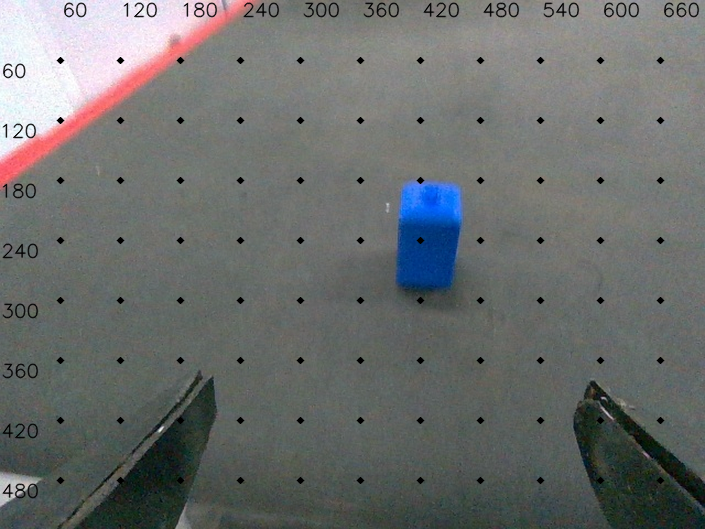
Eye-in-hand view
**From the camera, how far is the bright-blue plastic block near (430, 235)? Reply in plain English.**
It's 12.6 in away.

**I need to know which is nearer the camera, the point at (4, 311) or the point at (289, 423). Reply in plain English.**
The nearer one is the point at (289, 423).

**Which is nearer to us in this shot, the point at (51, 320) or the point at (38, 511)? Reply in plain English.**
The point at (38, 511) is closest.

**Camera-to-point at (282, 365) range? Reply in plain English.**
Looks like 12.4 in.

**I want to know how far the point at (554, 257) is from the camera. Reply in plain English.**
It's 15.1 in away.

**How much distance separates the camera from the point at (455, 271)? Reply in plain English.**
Looks like 14.7 in.

